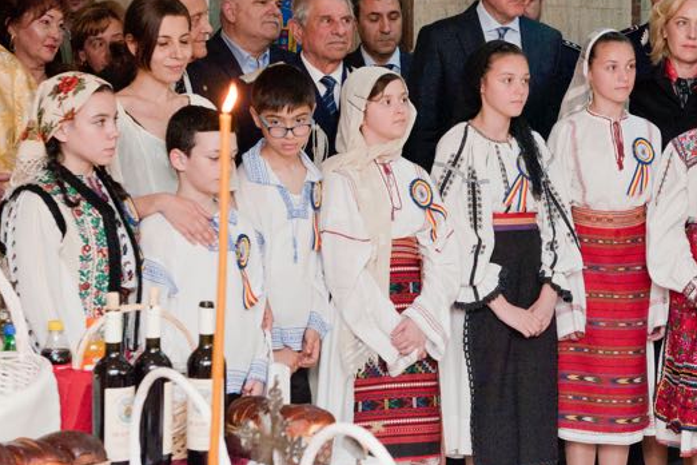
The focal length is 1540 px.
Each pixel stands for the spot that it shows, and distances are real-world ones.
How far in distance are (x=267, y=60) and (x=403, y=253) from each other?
106 cm

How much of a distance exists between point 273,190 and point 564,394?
1.21 metres

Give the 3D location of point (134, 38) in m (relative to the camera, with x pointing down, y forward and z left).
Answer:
(-0.55, 4.38, 0.60)

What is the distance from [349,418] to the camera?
4531mm

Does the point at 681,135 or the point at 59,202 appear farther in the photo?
the point at 681,135

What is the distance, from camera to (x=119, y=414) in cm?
293

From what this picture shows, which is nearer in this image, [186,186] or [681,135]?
[186,186]

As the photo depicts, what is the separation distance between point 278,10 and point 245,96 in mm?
659

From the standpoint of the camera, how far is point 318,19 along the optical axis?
5240mm

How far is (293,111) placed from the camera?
4304 mm

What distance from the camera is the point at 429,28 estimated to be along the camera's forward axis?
5.29 metres

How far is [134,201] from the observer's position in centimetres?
407

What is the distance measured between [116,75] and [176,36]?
10.6 inches

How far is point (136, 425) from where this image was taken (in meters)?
2.63

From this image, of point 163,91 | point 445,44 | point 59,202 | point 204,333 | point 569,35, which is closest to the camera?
point 204,333

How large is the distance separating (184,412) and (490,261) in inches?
71.8

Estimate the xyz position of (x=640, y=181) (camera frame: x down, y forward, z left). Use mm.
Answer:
(-162, 4800, -918)

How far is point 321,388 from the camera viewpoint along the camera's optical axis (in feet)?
15.0

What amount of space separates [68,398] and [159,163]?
1.37m

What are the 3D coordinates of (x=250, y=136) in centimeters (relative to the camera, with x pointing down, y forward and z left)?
(-29, 478, 30)

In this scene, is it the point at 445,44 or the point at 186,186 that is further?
the point at 445,44

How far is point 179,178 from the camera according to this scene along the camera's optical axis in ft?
13.4

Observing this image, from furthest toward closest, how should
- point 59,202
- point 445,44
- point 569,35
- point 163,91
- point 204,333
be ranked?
point 569,35 > point 445,44 > point 163,91 > point 59,202 > point 204,333
